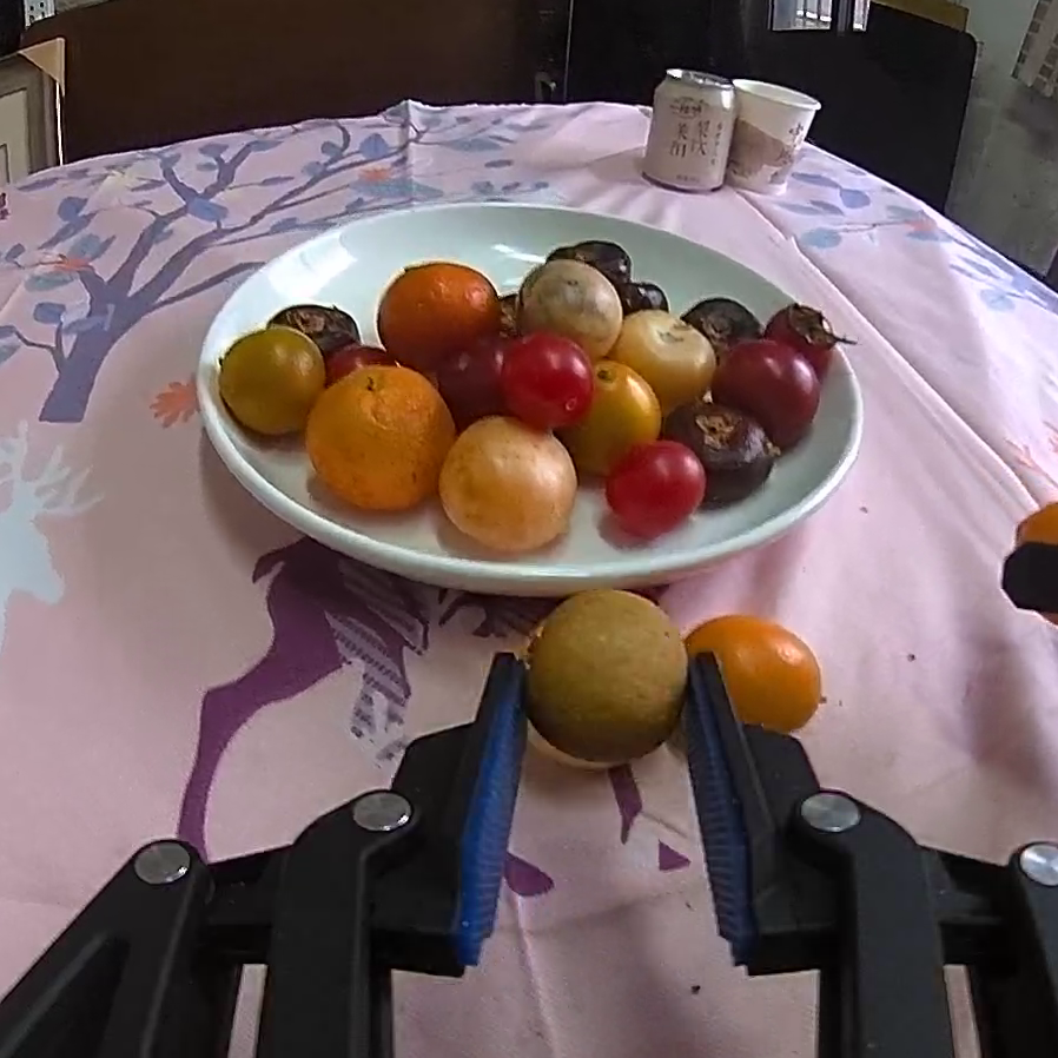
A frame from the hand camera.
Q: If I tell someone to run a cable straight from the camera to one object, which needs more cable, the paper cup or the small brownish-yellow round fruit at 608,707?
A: the paper cup
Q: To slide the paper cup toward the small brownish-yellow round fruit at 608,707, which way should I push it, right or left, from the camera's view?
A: left
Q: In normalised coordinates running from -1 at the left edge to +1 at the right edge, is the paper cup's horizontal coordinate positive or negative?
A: positive
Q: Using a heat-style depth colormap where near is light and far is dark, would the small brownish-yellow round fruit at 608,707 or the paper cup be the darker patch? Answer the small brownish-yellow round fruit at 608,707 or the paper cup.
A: the paper cup
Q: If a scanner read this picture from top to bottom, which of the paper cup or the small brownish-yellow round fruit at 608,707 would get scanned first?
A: the paper cup
